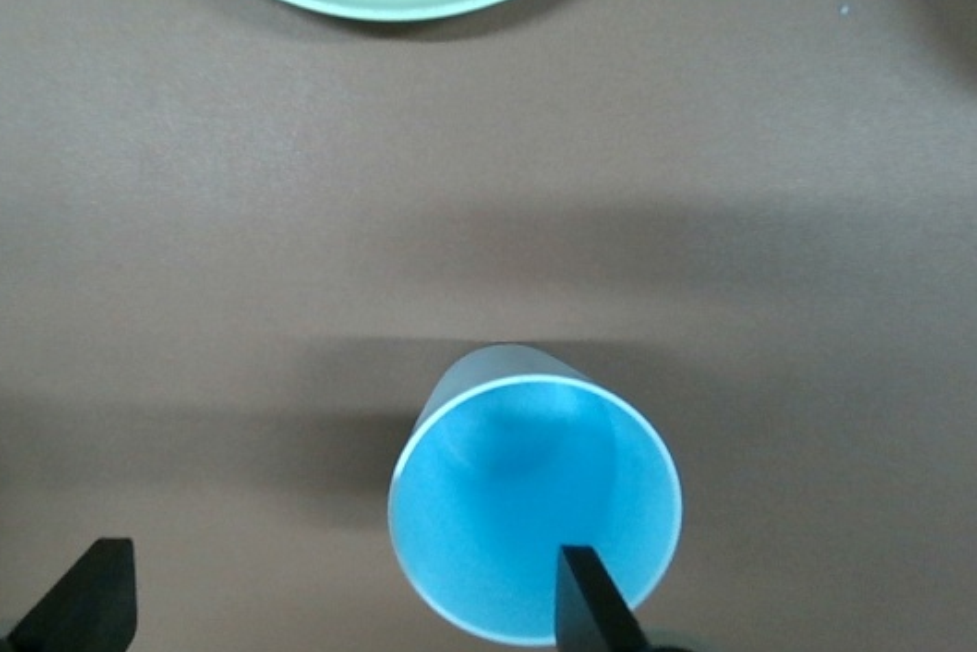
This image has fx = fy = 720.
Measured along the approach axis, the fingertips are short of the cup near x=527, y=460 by 10.7 cm.
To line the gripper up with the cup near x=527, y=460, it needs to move 6.1 cm right.
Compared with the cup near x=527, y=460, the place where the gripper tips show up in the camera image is lower.
